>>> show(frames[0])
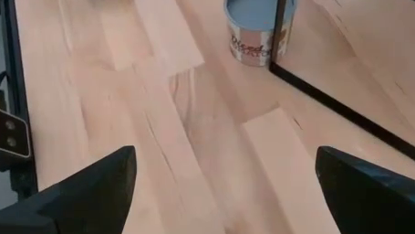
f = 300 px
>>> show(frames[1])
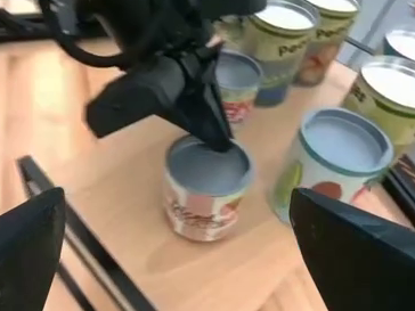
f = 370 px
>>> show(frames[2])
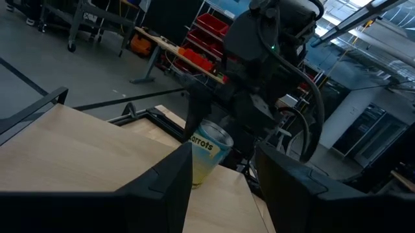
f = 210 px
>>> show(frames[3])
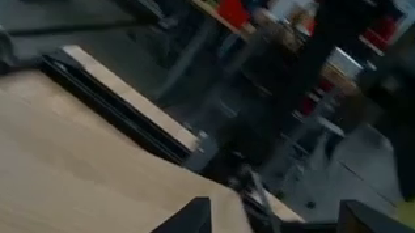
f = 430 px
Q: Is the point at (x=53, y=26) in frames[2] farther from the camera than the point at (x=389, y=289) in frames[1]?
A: yes
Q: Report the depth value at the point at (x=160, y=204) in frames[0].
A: 26 centimeters
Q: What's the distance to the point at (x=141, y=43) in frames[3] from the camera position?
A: 409 centimeters
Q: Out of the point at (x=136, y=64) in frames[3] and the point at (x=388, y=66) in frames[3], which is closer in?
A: the point at (x=388, y=66) in frames[3]
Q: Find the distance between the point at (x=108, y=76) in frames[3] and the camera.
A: 90 centimeters
